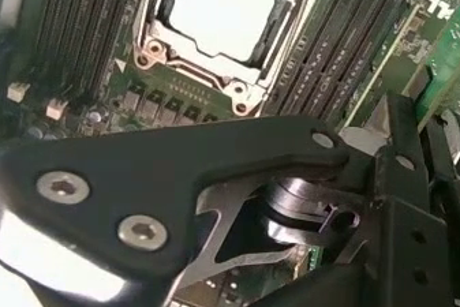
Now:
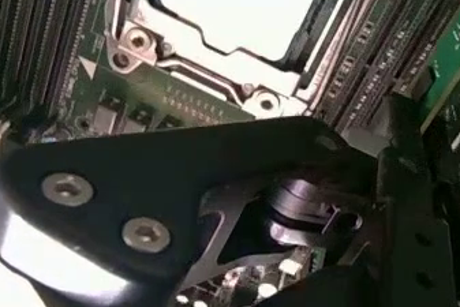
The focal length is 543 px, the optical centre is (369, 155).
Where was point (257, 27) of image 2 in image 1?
[231, 40]
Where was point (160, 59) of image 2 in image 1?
[168, 60]
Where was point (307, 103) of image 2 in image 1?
[265, 88]
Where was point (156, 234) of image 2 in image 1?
on the gripper
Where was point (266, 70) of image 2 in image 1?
[238, 67]
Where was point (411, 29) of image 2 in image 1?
[330, 40]
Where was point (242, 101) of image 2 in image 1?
[222, 87]
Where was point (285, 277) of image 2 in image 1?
hidden
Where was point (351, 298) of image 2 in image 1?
on the gripper
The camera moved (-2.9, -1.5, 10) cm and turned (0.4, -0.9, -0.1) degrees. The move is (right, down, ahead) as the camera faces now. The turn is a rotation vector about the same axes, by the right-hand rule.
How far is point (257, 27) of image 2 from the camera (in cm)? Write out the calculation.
In image 1: (231, 40)
Lens distortion: small
Without the rotation = (231, 40) rotated by (-0.4, 0.9, 0.1) degrees = (240, 44)
Disparity in x = 240 - 257 = -17 px
Pixels from centre = 240 - 369 = -129 px
Depth = (focal length * move right - pixels from centre * move ahead) / disparity = (543 * (-2.9) - (-129) * 10) / (-17) = (-1574.7 - (-1290)) / (-17) = -284.7 / (-17) = 16.7 cm
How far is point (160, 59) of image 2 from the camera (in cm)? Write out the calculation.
In image 1: (168, 60)
Lens distortion: small
Without the rotation = (168, 60) rotated by (-0.4, 0.9, 0.1) degrees = (178, 64)
Disparity in x = 178 - 160 = 18 px
Pixels from centre = 178 - 369 = -191 px
Depth = (focal length * move right - pixels from centre * move ahead) / disparity = (543 * (-2.9) - (-191) * 10) / 18 = (-1574.7 - (-1910)) / 18 = 335.3 / 18 = 18.6 cm
